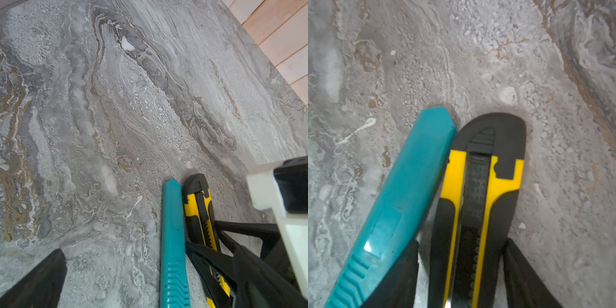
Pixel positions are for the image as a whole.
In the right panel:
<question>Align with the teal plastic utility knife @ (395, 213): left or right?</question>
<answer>Left</answer>
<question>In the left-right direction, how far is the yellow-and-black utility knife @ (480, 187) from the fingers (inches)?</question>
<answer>0.5 in right</answer>
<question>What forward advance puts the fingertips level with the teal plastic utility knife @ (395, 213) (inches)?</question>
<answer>0.2 in</answer>
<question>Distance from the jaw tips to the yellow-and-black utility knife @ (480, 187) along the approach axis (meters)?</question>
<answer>0.006 m</answer>
